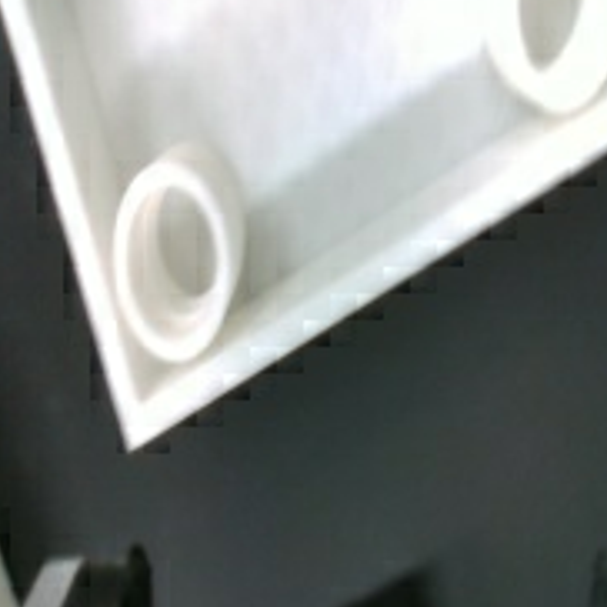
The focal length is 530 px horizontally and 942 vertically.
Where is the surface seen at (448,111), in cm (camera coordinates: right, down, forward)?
(4.6, -3.4, 16.4)

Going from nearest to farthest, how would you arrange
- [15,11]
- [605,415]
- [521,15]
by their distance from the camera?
[15,11] < [521,15] < [605,415]

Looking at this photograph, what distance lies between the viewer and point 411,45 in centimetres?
16.1

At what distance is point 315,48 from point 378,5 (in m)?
0.02

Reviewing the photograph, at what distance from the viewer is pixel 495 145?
161mm

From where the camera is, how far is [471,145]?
0.540 ft

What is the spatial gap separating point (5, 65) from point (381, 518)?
0.492ft

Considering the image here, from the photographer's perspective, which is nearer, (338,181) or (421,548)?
(338,181)

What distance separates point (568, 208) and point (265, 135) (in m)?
0.10

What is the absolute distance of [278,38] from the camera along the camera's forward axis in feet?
0.53

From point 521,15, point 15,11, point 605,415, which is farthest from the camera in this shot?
point 605,415

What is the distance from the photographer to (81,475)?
0.19m

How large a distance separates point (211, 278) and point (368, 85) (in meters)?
0.06

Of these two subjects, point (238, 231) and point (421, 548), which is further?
point (421, 548)

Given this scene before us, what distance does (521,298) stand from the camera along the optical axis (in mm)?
176

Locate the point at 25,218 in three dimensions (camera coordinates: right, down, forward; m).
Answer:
(-0.090, -0.016, 0.178)

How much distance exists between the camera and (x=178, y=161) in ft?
0.48

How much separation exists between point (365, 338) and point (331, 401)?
0.057 feet

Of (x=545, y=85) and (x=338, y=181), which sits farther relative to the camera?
(x=338, y=181)

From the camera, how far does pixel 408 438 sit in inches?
7.31

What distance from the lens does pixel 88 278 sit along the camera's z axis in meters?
0.15

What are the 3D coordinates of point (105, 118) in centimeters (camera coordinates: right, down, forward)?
(-6.0, -3.2, 16.6)

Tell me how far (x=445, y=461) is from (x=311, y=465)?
4.8cm
